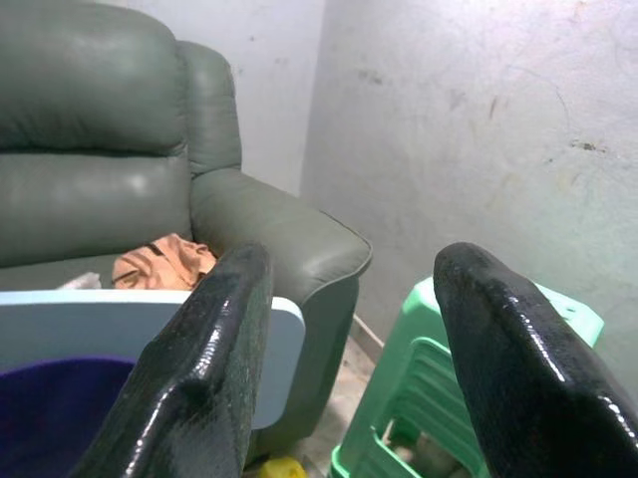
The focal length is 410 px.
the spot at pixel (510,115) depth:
86.7 cm
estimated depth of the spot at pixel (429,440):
75.0 cm
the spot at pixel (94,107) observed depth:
92.6 cm
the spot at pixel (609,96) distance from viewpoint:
71.5 cm
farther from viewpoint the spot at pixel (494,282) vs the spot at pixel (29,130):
the spot at pixel (29,130)
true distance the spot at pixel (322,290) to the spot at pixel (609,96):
62.2 cm
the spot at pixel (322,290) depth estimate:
77.6 cm
